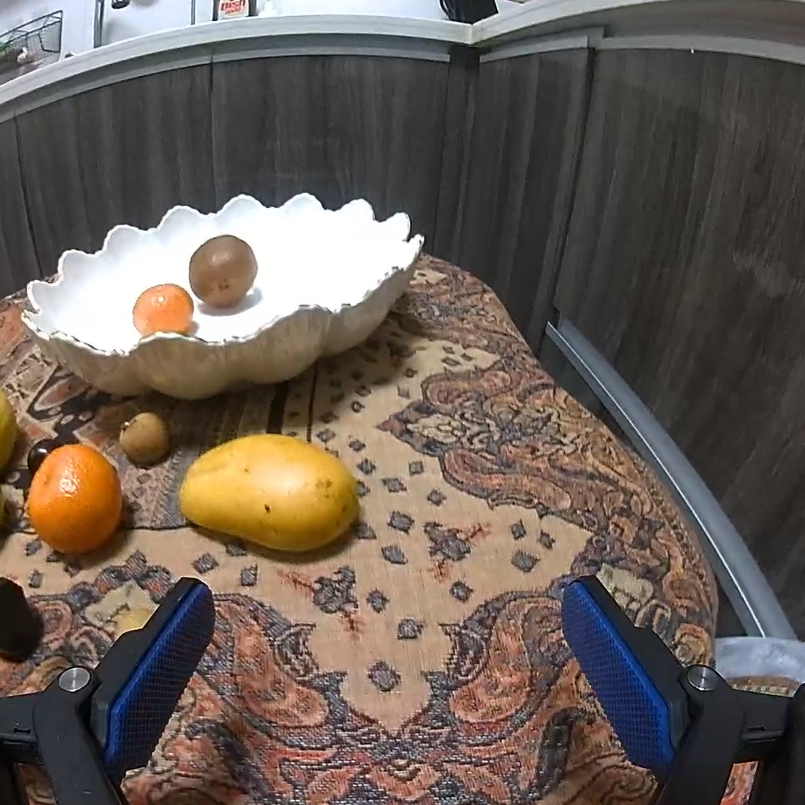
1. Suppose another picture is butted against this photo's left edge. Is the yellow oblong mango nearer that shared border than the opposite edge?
yes
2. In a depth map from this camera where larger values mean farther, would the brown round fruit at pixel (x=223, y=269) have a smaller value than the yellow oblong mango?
no
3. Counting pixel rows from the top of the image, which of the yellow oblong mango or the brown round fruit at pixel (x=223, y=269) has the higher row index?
the yellow oblong mango
